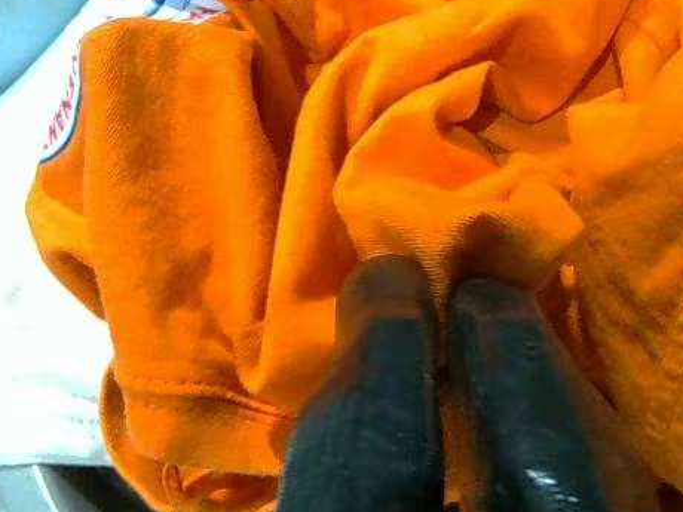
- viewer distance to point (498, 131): 15 centimeters
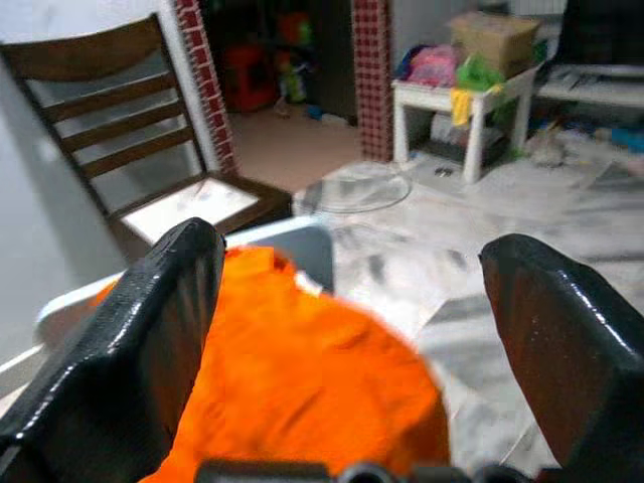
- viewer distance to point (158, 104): 122 centimeters
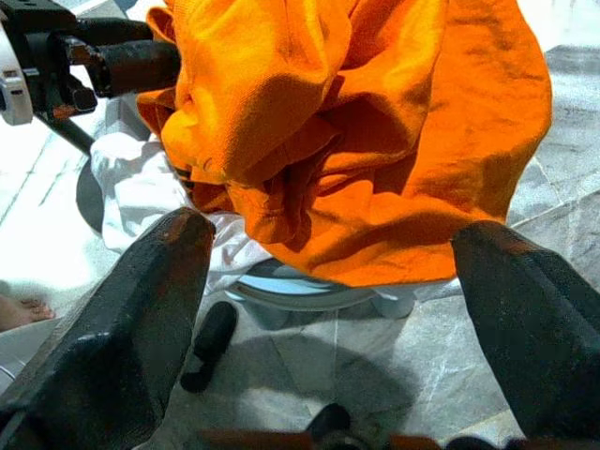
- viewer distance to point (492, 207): 24 centimeters
